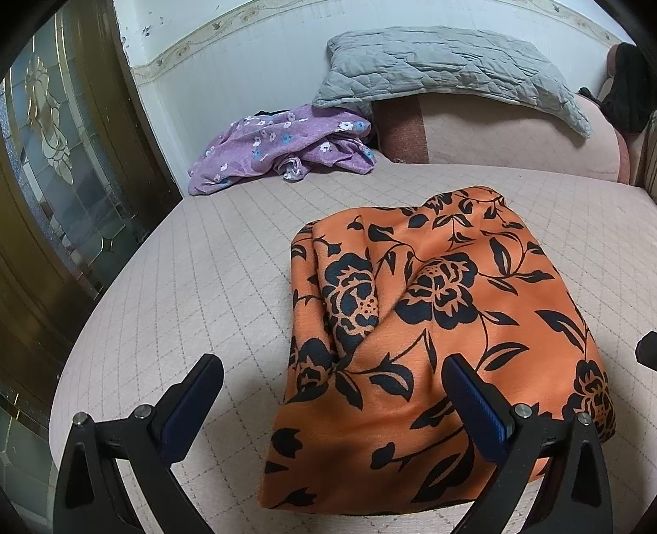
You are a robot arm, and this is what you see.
(1) which of point [120, 361] and point [348, 386] does the camera see from farther away
Answer in a sentence.
Solution: Point [120, 361] sits farther back.
(2) Tell me: the bed located at [184, 287] or the purple garment located at [281, 147], which is nearer the camera? Answer in a sentence.
Solution: It looks like the bed is nearer.
(3) Need to know if point [374, 446] is further from the camera than point [209, 349].
Solution: no
(4) Seen from the camera, which is farther off, point [518, 126] or point [176, 416]? Tell me briefly.
Solution: Point [518, 126], I'd say.
(5) What's the depth to point [343, 221], in cm? A rough figure will do. Tell me briefly.
Solution: Roughly 20 cm from the viewpoint.
(6) How far is the bed located at [184, 287] to the purple garment located at [281, 147], in cm? A rough figure will do. Tell me briefly.
Solution: approx 31 cm
(7) Measure point [348, 386] to point [518, 126], straight line. [cm] A rough figure will do. Answer in a sentence.
Solution: The distance is about 62 cm.
